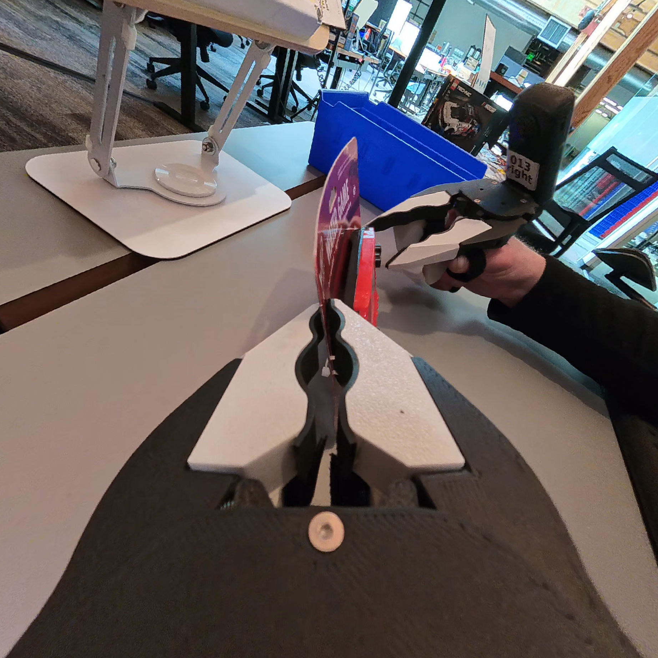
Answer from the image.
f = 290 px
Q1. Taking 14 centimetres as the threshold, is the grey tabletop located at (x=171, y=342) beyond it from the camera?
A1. yes

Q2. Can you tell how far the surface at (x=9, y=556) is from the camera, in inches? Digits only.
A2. 4.7

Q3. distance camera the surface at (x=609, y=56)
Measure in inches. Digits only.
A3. 182.8

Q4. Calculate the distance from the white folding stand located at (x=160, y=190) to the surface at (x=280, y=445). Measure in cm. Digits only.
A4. 32.6

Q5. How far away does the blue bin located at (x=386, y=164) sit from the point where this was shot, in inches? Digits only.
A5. 17.7

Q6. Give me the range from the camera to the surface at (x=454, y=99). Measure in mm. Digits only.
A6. 1559

